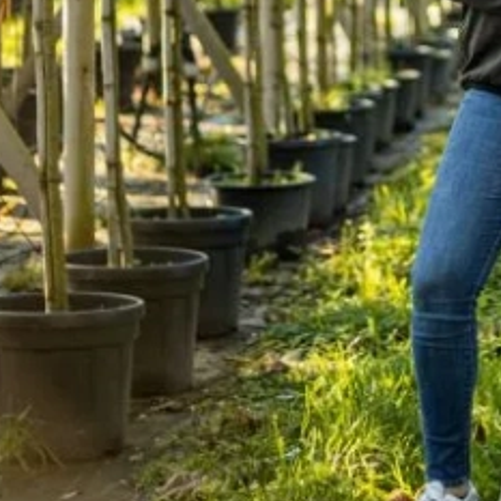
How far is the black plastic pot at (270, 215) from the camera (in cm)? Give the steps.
Endpoints: (213, 188), (313, 188)
True size ≈ 37.3 cm
Size in pixels = 313 - 213 = 100 px
Focal length ≈ 2420 px
Distance = focal length · true size / size in pixels = 2420 · 37.3 / 100 = 902.7 cm
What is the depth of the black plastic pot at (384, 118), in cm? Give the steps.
Endpoints: (380, 83), (389, 144)
True size ≈ 32.4 cm
Size in pixels = √((389 - 380)² + (144 - 83)²) = 62 px
Distance = focal length · true size / size in pixels = 2420 · 32.4 / 62 = 1264.6 cm
